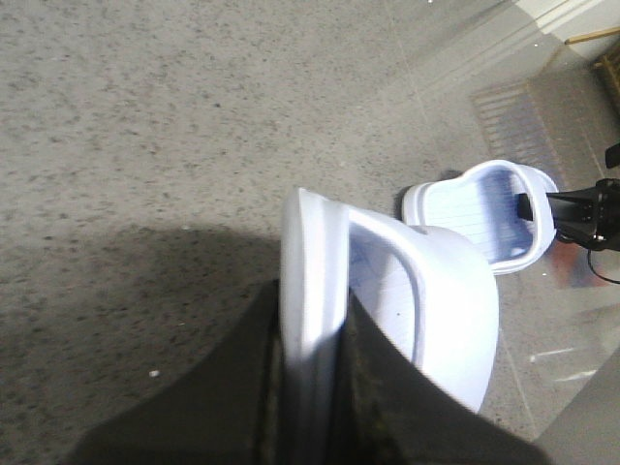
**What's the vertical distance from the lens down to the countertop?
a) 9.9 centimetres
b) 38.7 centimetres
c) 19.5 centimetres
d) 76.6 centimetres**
c

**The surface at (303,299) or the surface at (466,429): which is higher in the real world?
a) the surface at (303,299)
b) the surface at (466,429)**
b

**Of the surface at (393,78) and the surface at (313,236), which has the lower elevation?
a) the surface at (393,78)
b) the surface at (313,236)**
a

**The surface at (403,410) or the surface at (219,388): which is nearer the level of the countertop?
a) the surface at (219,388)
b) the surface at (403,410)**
a

